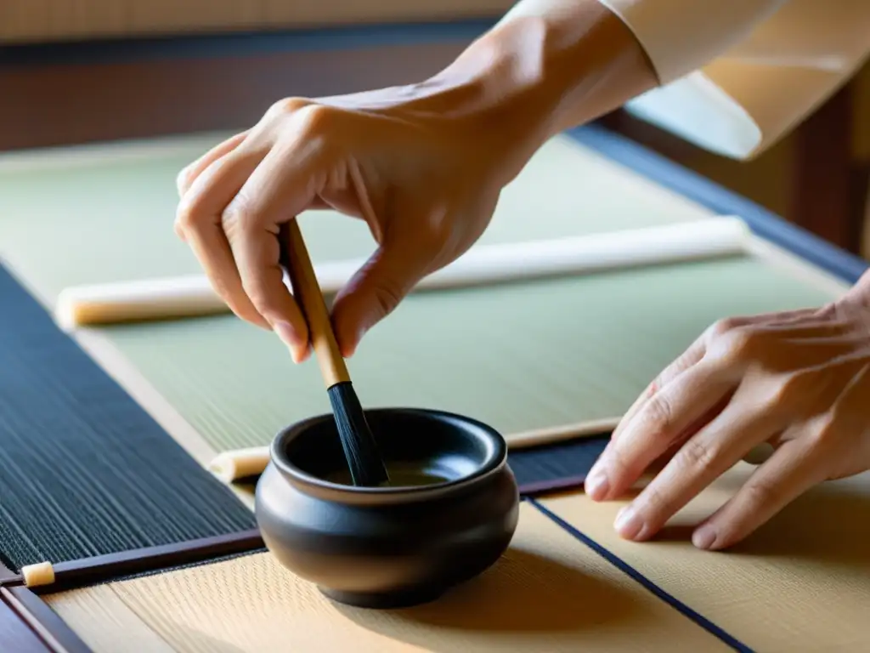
Determine whether the black ink bowl @ (393, 515) is narrower than 20 cm. Return a boolean.

true

Please determine how far apart the black ink bowl @ (393, 515) and the calligraphy brush @ (330, 363) are. (Unit: cm)

It comes to 7.2 cm.

